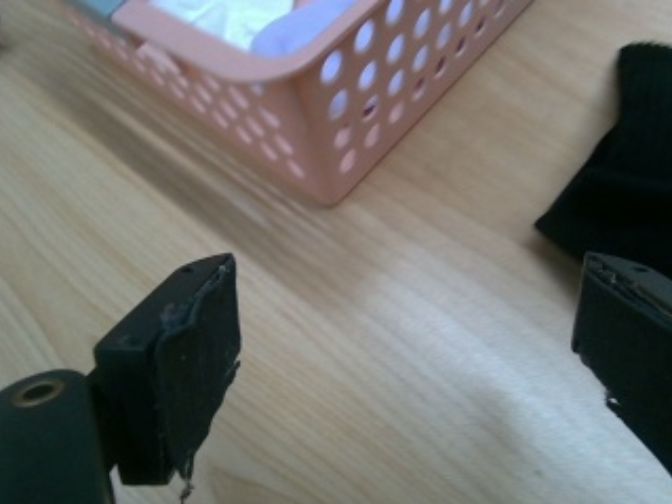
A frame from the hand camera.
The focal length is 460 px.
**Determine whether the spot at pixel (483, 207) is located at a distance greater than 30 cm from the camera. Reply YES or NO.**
NO

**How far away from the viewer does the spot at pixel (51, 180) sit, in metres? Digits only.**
0.232

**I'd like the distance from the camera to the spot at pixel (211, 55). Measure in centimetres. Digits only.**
12.6

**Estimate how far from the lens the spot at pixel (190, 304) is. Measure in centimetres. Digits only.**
7.8

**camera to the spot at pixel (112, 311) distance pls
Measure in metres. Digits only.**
0.194

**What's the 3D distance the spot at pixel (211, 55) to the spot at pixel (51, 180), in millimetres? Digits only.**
150

